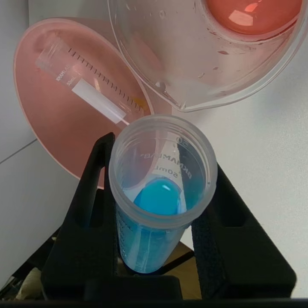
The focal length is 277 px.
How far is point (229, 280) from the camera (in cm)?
6.4
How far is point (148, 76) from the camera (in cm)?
13.5
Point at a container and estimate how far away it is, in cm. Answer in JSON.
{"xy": [211, 56], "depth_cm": 16.6}
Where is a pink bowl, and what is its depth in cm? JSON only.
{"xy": [57, 128], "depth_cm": 28.7}
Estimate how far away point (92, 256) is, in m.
0.070
